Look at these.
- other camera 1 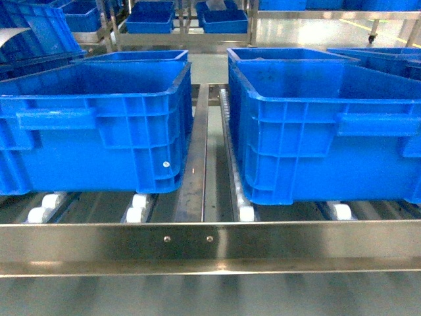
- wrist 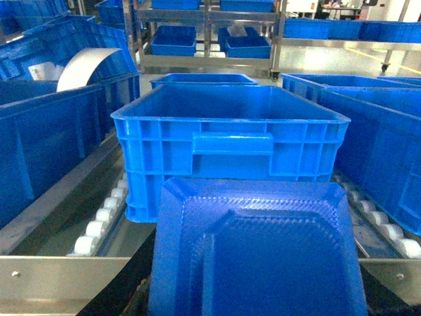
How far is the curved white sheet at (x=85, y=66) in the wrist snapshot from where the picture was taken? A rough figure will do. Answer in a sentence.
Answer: The camera is 643 mm from the curved white sheet at (x=85, y=66) in the wrist snapshot.
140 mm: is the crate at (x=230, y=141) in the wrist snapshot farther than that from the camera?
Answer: yes
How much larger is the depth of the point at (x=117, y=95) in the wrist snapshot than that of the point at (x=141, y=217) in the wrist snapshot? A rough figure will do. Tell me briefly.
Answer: 447 mm, approximately.
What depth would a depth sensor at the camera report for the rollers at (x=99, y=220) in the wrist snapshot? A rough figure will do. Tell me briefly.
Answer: Close to 424 mm.
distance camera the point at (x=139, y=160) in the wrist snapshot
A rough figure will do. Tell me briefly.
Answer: About 357 mm.
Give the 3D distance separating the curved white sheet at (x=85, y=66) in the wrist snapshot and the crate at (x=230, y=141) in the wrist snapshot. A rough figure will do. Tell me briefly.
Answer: approx 503 mm
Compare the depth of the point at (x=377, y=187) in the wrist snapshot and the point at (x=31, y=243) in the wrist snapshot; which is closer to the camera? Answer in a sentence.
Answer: The point at (x=31, y=243) in the wrist snapshot is closest.
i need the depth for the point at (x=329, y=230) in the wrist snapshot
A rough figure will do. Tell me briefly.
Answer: About 65 mm.
